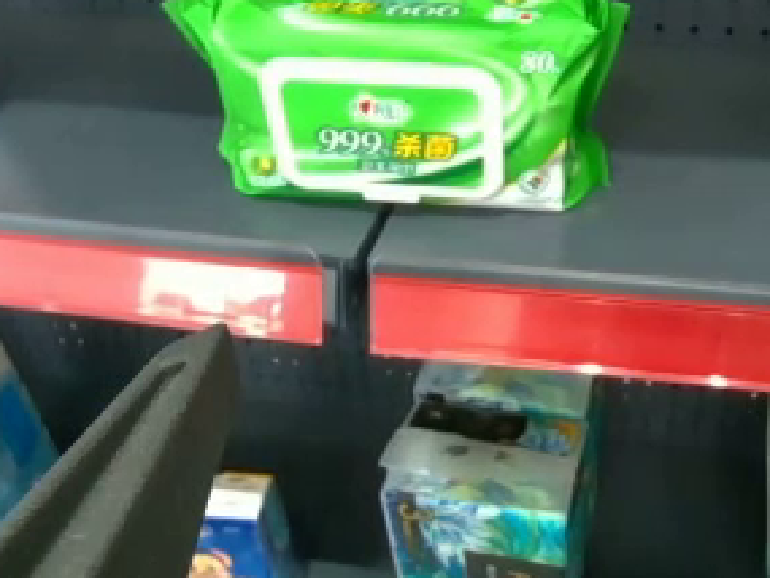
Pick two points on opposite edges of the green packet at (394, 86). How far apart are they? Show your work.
Real span ≈ 18.4 cm
Edge pixels: (216, 78), (597, 96)
Span in the image = √((597 - 216)² + (96 - 78)²) = 381 px
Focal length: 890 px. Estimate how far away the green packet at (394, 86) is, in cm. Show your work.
Distance = focal length × real span / span in the image = 890 × 18.4 / 381 = 43.0 cm
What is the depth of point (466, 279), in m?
0.429
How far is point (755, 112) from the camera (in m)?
0.550
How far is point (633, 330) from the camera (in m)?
0.424
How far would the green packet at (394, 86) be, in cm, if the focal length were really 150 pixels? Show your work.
Distance = focal length × real span / span in the image = 150 × 18.4 / 381 = 7.2 cm
